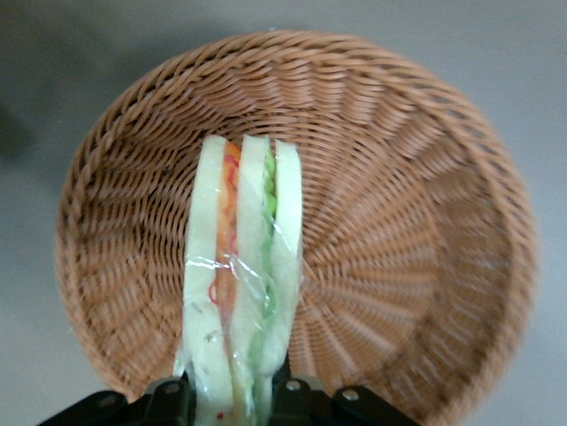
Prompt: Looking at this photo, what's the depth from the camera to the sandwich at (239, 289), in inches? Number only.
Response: 5.3

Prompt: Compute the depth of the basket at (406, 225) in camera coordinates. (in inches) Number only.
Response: 9.5

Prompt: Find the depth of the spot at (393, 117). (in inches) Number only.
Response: 8.0

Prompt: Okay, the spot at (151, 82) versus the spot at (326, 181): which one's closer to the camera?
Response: spot at (151, 82)

